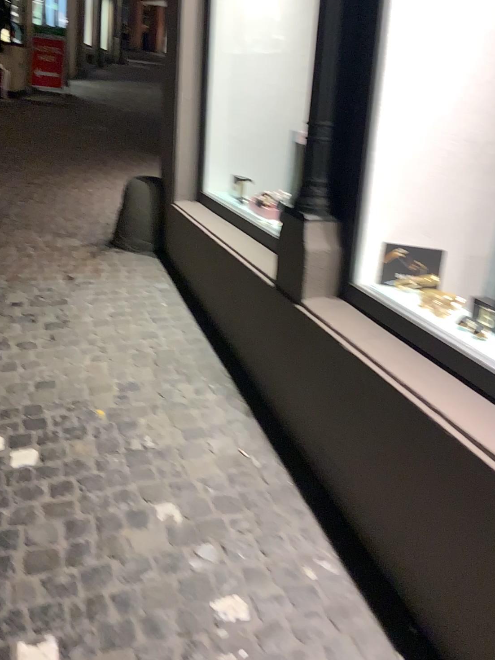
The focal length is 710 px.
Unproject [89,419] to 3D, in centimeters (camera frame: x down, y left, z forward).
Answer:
(33, 58, 268)

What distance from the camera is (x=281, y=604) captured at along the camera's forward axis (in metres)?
1.88

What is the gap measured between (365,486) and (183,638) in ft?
2.16

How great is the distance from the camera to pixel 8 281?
389 cm

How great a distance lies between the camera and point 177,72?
13.4 feet

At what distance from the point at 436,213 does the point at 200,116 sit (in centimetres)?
209

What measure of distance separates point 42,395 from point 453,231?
5.53 ft

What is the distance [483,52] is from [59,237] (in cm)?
299

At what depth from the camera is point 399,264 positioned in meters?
2.47

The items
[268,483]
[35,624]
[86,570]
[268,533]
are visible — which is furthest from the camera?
[268,483]

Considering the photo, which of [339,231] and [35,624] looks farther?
[339,231]

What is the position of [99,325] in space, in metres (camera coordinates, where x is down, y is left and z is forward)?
(-0.03, 0.72, 3.51)

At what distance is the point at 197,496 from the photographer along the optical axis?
228 cm

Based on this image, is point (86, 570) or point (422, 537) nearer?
point (422, 537)

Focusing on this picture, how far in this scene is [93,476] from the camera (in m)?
2.33

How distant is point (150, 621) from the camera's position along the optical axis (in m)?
1.79

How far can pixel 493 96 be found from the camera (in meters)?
2.41

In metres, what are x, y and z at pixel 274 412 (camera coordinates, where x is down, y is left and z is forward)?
(0.32, -0.11, 2.76)

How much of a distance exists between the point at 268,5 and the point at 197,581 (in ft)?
10.8

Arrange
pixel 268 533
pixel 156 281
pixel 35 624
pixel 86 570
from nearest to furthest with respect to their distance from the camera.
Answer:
pixel 35 624 → pixel 86 570 → pixel 268 533 → pixel 156 281

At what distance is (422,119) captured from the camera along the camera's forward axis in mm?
2379

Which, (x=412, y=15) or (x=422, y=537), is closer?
(x=422, y=537)

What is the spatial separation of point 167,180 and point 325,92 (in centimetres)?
216
